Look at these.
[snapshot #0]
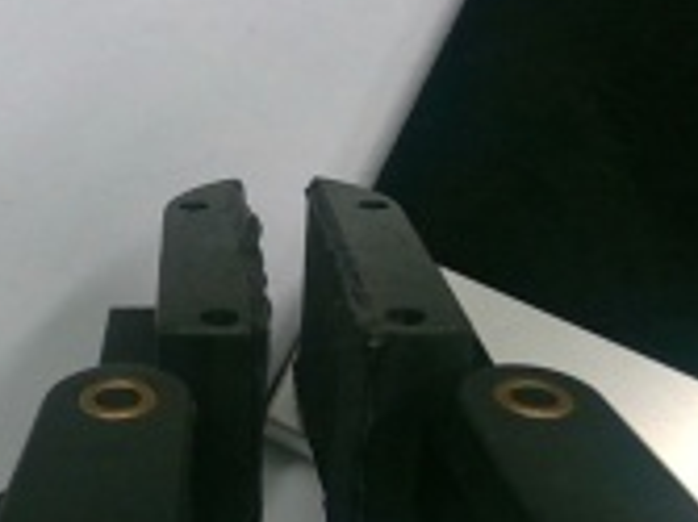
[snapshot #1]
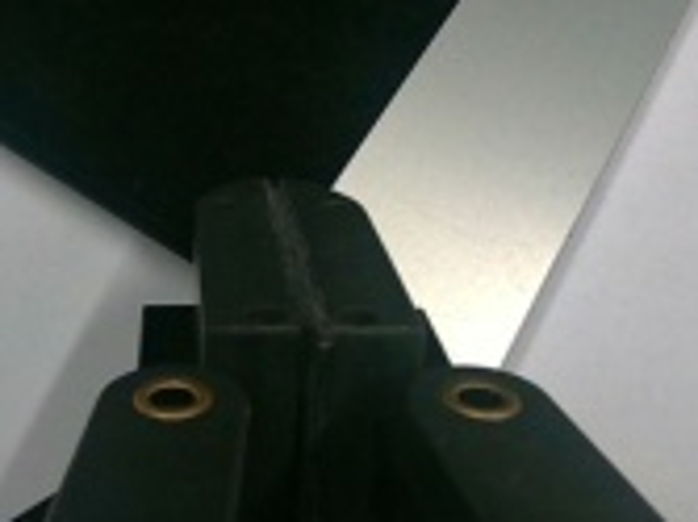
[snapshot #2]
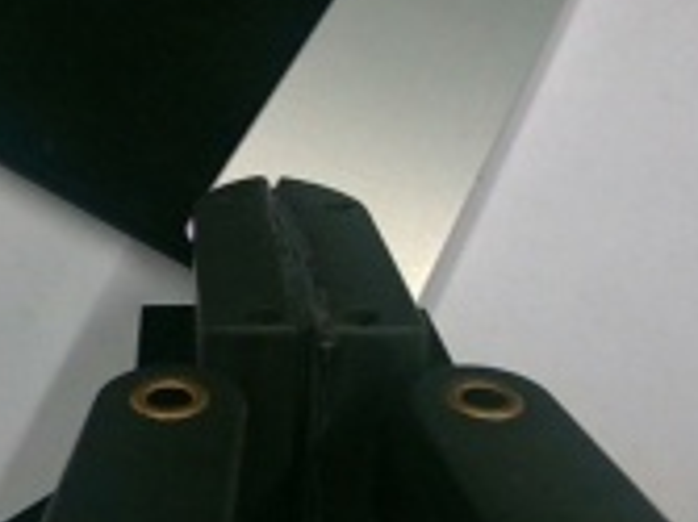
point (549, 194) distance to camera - 13.1 cm.
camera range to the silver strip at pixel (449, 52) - 13.8 cm.
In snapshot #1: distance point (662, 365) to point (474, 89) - 4.6 cm.
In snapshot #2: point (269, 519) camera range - 8.4 cm.
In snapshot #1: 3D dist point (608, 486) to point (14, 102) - 7.7 cm.
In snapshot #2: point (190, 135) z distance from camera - 11.0 cm.
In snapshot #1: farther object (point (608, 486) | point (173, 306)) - Point (173, 306).
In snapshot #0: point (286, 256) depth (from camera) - 11.6 cm.
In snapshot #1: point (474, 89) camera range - 13.5 cm.
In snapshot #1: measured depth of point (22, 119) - 10.3 cm.
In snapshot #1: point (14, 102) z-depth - 10.3 cm.
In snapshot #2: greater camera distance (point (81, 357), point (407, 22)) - Point (407, 22).
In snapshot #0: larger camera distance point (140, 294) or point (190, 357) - Point (140, 294).
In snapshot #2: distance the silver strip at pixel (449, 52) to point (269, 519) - 8.0 cm.
